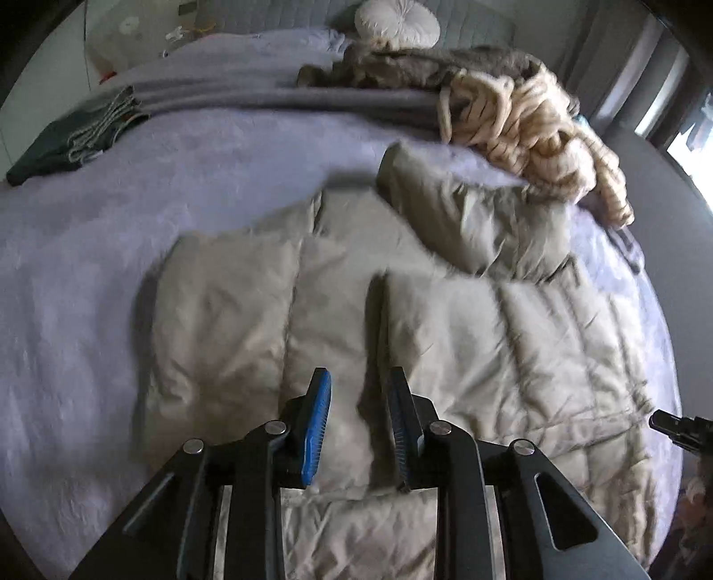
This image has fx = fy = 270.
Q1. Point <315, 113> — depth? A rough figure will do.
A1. 37 cm.

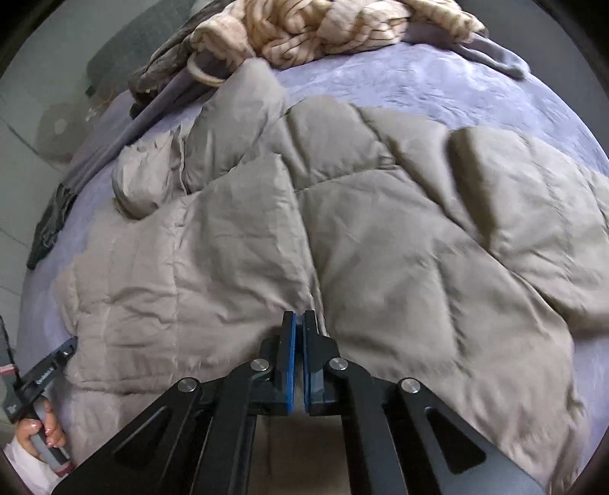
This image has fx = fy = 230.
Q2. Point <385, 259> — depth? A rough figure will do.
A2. 12 cm.

